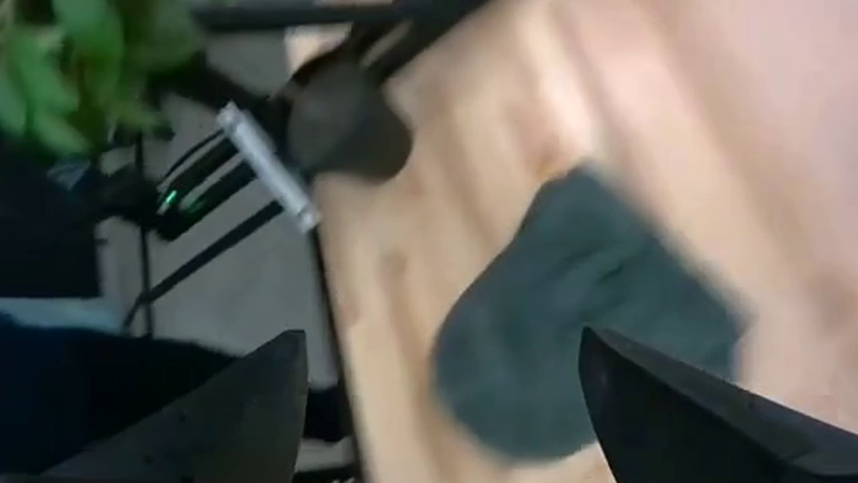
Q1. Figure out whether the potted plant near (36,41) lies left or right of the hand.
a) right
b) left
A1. b)

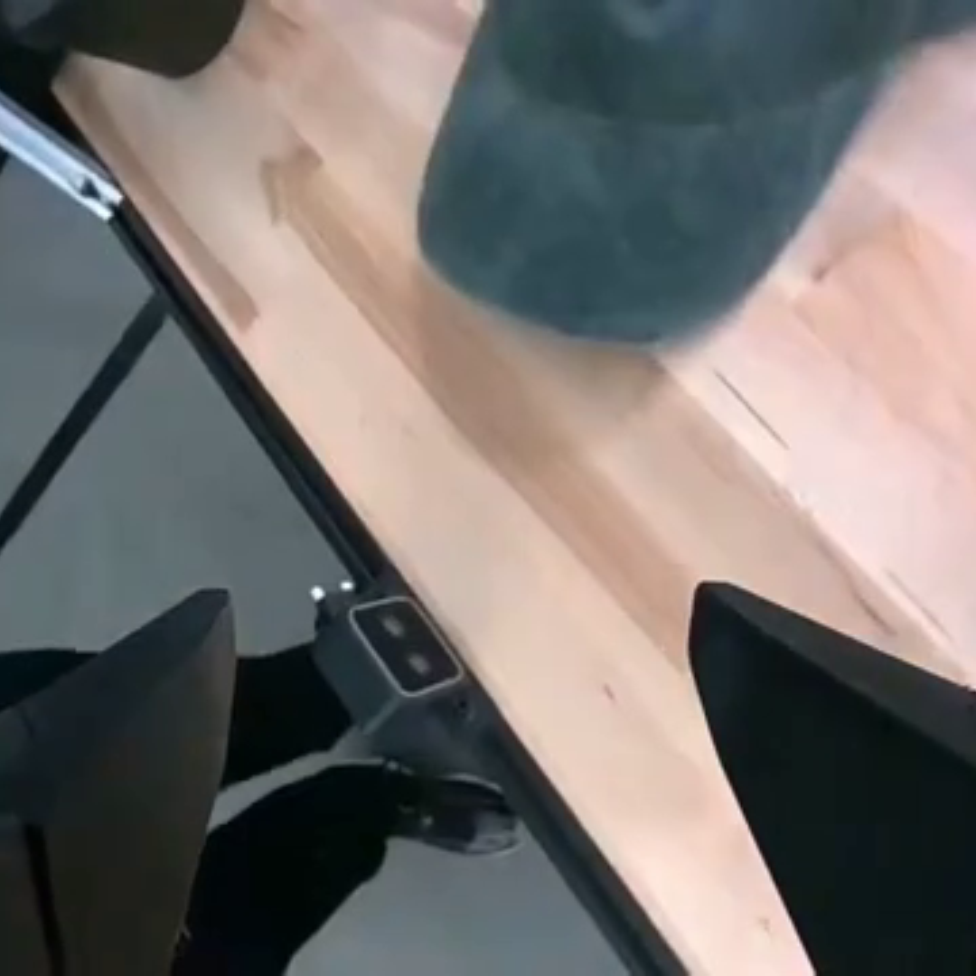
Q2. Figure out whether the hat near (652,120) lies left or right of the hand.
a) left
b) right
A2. b)

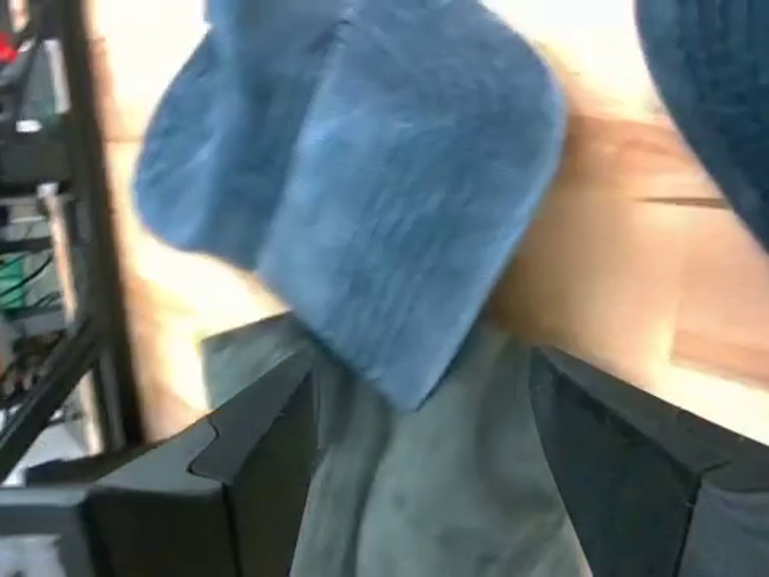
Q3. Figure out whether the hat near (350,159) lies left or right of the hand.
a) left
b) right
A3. a)

